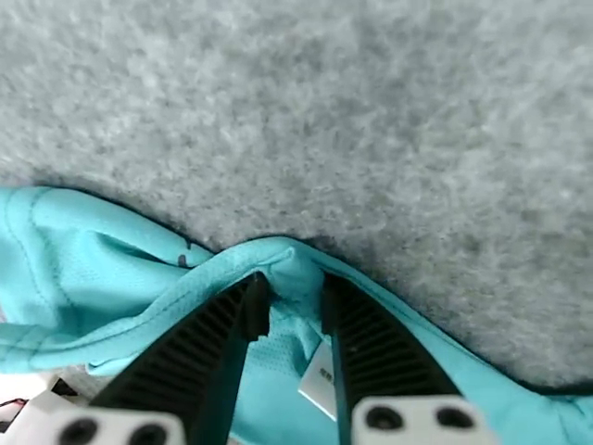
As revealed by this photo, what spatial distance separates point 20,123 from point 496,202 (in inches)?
4.77

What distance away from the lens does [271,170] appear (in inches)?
4.04

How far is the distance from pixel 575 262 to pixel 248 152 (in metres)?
0.082

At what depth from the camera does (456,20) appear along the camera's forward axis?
0.071 m

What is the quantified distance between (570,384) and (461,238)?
0.245ft

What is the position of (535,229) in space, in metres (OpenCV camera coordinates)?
(0.057, 0.003, 0.096)

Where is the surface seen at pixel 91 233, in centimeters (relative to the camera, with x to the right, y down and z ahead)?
(-5.6, 0.5, 12.2)

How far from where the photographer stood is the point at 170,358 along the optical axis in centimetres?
9.3

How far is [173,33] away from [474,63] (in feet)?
0.188

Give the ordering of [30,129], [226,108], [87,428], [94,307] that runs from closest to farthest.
[87,428] < [226,108] < [30,129] < [94,307]

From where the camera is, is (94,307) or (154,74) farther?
(94,307)

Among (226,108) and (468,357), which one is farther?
(468,357)

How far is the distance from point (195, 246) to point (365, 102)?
6.6 centimetres

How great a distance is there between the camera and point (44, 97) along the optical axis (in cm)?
10.5

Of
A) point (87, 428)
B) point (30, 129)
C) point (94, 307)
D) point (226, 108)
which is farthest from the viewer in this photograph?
point (94, 307)

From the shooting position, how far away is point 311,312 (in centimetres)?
12.7

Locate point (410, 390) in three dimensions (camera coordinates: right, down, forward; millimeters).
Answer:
(25, 34, 83)

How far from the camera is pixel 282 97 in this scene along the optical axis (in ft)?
0.290

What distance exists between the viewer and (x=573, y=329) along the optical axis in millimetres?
117

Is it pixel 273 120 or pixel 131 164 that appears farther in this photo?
pixel 131 164

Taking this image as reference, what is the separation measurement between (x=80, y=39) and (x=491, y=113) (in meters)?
0.086

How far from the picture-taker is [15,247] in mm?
130

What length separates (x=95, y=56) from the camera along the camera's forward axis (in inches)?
3.65
